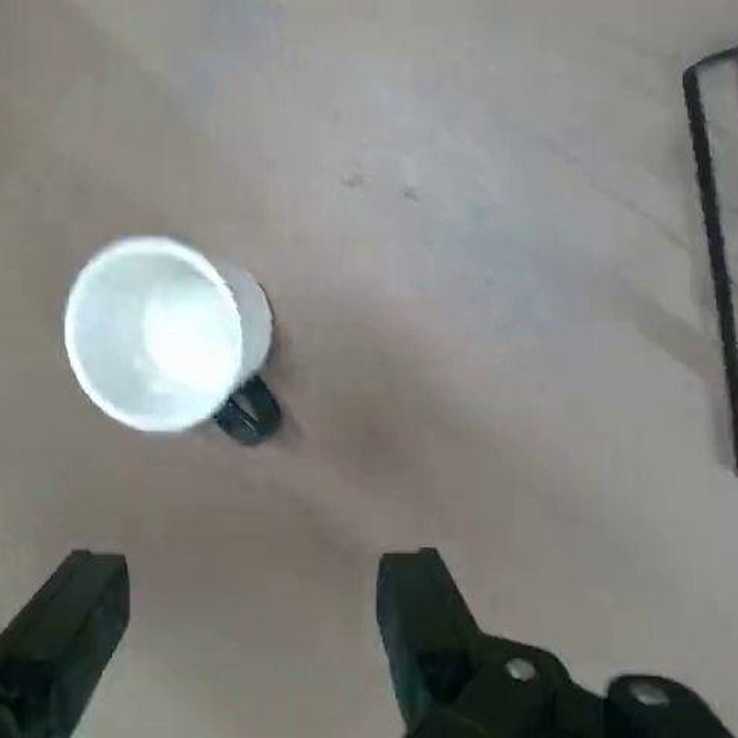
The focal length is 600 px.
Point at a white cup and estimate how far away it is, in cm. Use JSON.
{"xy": [169, 329], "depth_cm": 36.7}
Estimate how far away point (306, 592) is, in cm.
39.6
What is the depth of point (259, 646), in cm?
41.0
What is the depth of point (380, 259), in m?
0.353
